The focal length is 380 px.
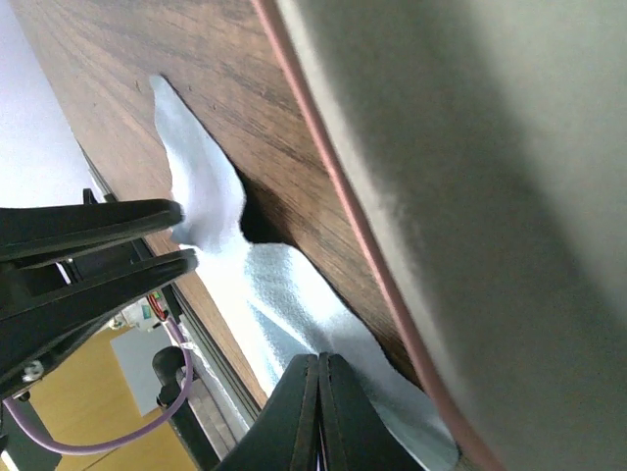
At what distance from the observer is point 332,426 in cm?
6.1

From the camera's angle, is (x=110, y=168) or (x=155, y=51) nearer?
(x=155, y=51)

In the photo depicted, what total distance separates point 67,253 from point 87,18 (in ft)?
0.383

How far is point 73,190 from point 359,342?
0.721 metres

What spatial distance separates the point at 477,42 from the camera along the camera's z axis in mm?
30

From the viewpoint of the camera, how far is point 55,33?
251mm

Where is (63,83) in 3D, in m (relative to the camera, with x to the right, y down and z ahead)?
(-0.236, -0.144, 0.360)

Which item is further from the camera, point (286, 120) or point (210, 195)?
point (210, 195)

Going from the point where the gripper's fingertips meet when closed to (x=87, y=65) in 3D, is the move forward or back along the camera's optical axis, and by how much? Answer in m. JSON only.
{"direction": "forward", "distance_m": 0.109}

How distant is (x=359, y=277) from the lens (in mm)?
69

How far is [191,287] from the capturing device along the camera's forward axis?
260 millimetres

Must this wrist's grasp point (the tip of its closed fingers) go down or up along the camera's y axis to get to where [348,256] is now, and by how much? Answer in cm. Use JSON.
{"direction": "up", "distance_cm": 3.1}

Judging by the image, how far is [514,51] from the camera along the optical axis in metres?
0.028

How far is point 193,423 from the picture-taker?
594mm

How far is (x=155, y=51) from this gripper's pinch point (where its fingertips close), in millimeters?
97

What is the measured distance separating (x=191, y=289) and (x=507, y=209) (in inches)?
9.95

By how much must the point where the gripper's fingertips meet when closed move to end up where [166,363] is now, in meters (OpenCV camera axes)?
(-0.261, 0.194, 0.583)

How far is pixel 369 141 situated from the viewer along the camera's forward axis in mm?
31

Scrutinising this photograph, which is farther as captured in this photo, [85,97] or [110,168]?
[110,168]

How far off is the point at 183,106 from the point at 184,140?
1.1 centimetres

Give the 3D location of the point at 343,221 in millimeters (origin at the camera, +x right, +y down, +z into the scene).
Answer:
(5, -2, 65)

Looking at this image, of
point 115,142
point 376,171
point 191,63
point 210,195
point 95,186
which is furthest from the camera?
point 95,186

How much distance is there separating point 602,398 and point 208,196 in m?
0.099

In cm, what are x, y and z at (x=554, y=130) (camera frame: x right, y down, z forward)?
(1.8, -0.8, 2.9)

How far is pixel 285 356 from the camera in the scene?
4.20 inches

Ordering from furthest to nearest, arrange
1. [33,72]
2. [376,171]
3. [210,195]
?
1. [33,72]
2. [210,195]
3. [376,171]
